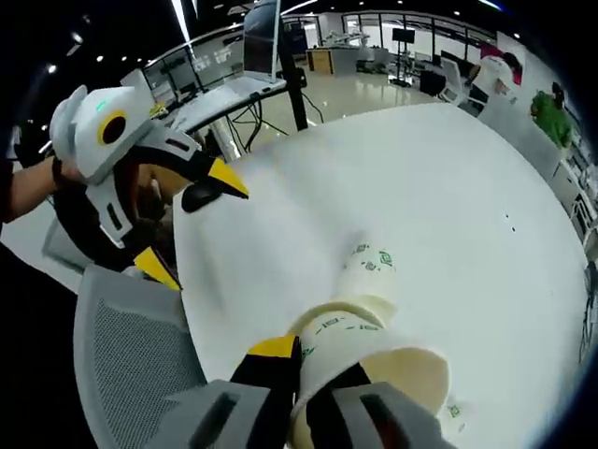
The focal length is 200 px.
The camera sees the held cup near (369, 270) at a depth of 18.2cm.
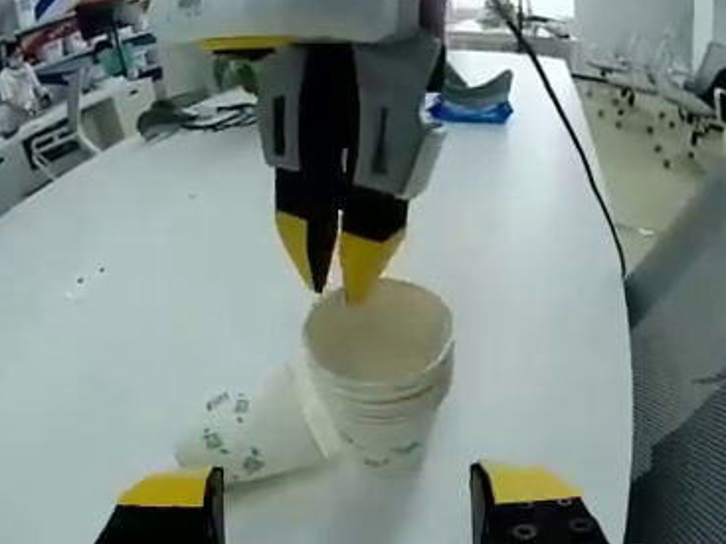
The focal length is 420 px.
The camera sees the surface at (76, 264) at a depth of 49.0cm.
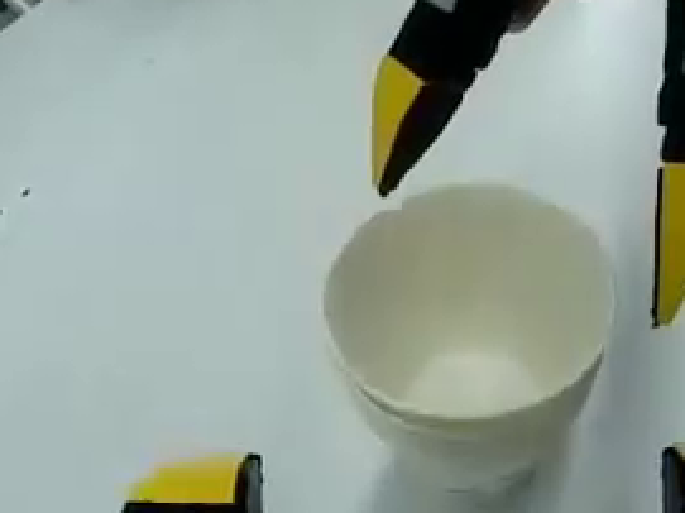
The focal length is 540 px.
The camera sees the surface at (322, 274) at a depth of 29.5cm.
